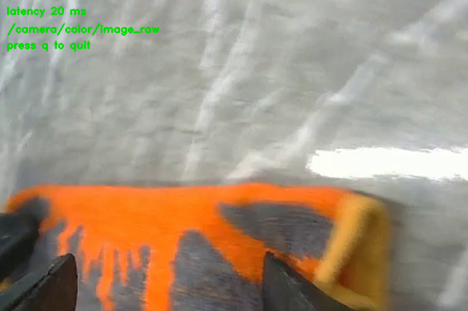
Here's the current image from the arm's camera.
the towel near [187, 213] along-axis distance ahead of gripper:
3.5 cm.
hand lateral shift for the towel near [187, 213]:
0.6 cm to the right.
